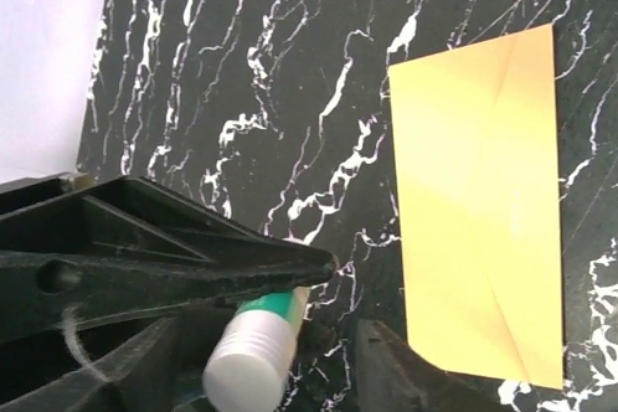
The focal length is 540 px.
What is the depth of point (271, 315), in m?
0.150
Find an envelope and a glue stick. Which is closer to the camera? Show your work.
Envelope: pixel (473, 93), depth: about 34.5 cm
Glue stick: pixel (247, 367), depth: about 13.5 cm
Depths: 13.5 < 34.5
Closer to the camera: glue stick
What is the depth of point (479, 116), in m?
0.344
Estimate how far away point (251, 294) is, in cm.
15.4
